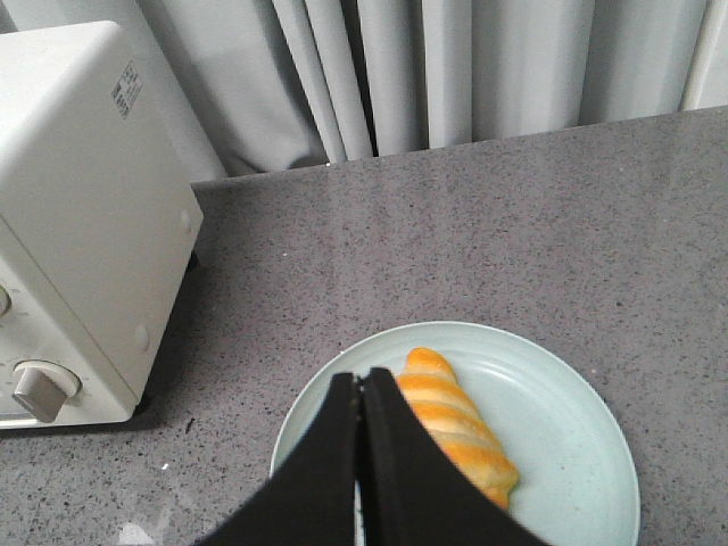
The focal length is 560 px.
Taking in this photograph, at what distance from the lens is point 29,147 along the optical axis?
0.275 m

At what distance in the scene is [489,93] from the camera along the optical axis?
56.2 centimetres

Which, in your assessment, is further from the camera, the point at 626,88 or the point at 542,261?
the point at 626,88

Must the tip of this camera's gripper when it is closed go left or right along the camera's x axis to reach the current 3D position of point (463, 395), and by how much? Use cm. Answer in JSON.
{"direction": "right", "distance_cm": 5.5}

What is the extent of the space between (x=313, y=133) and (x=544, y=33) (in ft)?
0.800

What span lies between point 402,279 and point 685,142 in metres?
0.308

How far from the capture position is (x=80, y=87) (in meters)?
0.322

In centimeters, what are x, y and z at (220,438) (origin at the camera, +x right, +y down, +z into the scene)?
(-9.7, 11.6, 36.7)

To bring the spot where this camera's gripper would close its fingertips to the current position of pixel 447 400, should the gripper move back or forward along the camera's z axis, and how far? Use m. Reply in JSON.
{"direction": "forward", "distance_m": 0.202}

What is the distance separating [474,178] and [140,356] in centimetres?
33.3

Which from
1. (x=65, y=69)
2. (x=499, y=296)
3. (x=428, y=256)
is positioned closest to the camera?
(x=65, y=69)

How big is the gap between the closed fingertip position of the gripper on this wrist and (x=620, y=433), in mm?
239

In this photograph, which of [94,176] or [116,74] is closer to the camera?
[94,176]

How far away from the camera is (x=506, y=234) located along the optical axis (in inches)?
18.51

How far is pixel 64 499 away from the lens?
0.350 metres

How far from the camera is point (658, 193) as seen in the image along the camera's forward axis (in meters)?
0.481

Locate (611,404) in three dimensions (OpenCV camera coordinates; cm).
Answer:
(15.0, 8.9, 34.7)

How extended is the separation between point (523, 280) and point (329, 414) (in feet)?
1.183

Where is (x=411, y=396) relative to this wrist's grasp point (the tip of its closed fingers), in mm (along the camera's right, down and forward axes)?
(24, 47, 208)

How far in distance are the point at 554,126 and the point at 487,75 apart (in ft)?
0.288

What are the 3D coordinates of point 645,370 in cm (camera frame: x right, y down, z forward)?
(17.8, 7.0, 36.1)

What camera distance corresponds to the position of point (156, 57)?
1.736 feet

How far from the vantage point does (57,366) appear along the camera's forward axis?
311mm

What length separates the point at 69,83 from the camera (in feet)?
1.036

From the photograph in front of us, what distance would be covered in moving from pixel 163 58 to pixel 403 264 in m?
0.306

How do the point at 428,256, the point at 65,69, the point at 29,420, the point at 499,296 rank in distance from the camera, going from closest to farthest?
the point at 65,69 → the point at 29,420 → the point at 499,296 → the point at 428,256

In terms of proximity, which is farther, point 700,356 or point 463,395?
point 700,356
